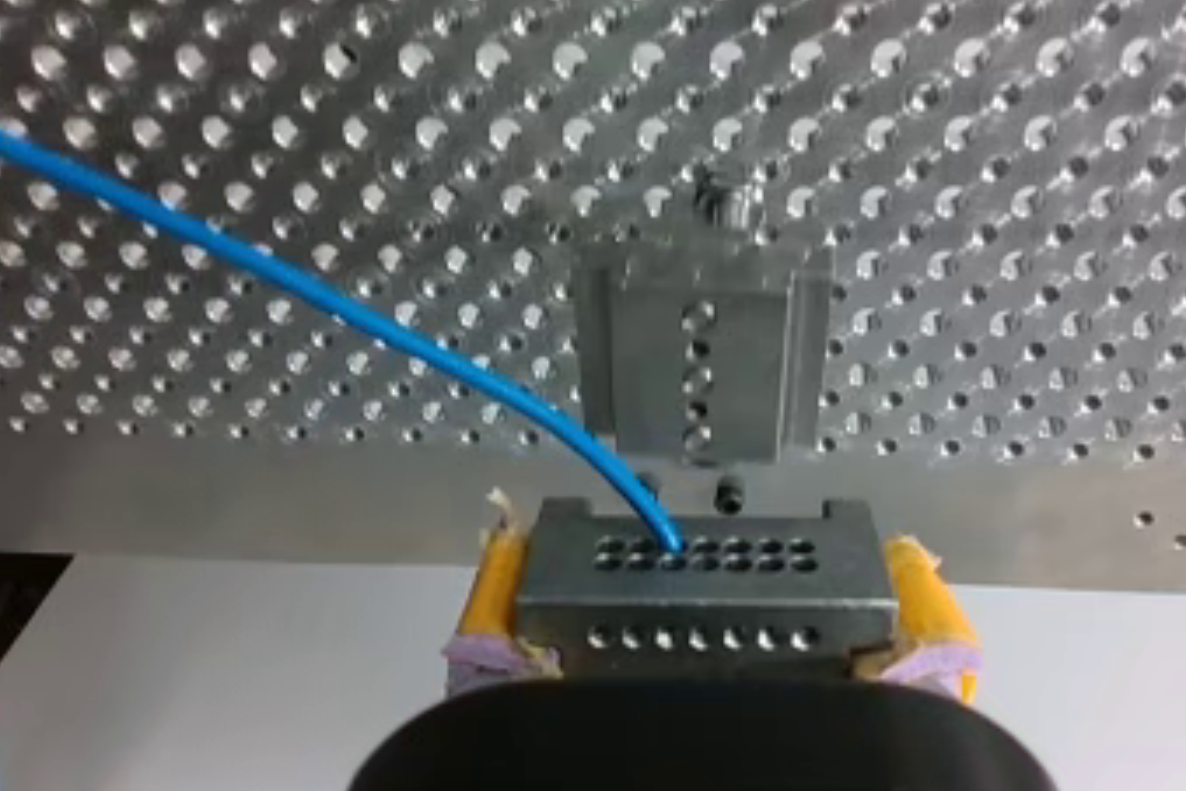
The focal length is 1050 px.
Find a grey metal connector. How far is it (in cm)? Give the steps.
Position in the image: (701, 575)
Edges: (519, 585), (894, 590)
Span in pixels = √((894 - 519)² + (590 - 585)²) = 375 px
Actual span ≈ 4.4 cm
Depth = focal length · actual span / span in pixels = 1050 · 4.4 / 375 = 12.3 cm
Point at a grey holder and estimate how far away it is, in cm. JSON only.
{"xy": [701, 372], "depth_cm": 18.6}
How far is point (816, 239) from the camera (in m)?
0.30
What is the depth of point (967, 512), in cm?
36.0
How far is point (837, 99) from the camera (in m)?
0.27
